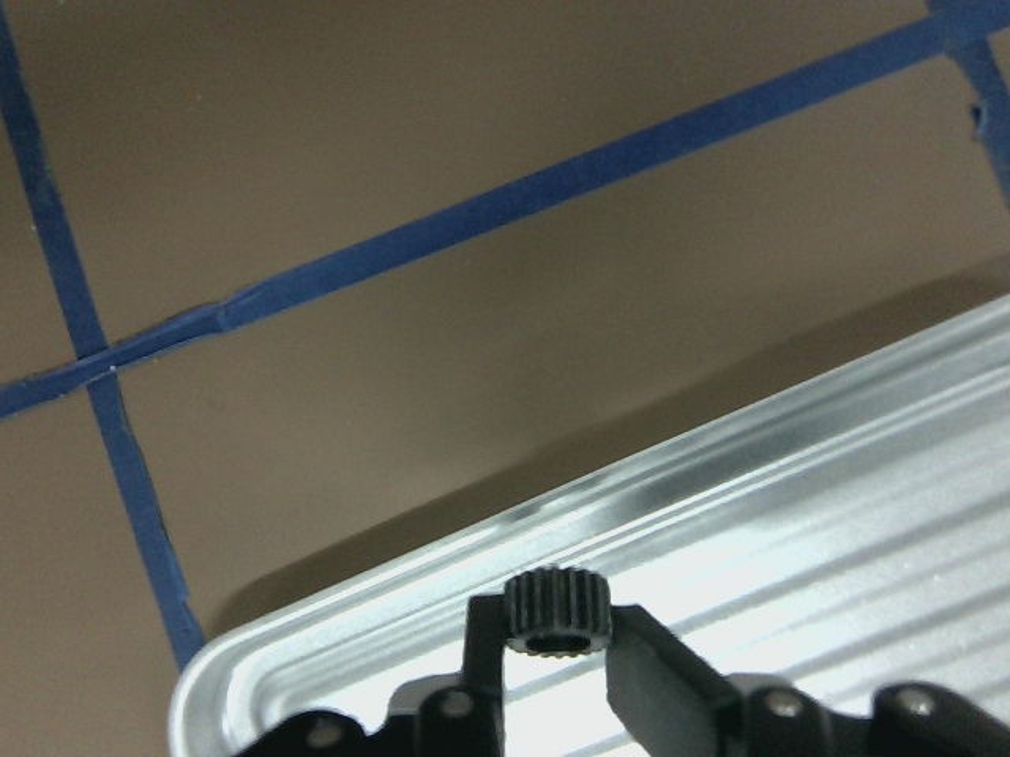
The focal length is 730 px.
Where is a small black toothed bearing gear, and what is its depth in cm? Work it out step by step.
Location: (556, 606)
Edge pixels: (505, 611), (609, 611)
Span in pixels = 609 − 505 = 104 px
Actual span ≈ 2.1 cm
Depth = focal length × actual span / span in pixels = 730 × 2.1 / 104 = 14.7 cm
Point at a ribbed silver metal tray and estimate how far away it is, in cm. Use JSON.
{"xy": [815, 536], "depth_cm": 17.8}
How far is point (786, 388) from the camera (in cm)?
18.1
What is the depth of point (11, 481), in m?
0.211
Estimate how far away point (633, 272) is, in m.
0.187
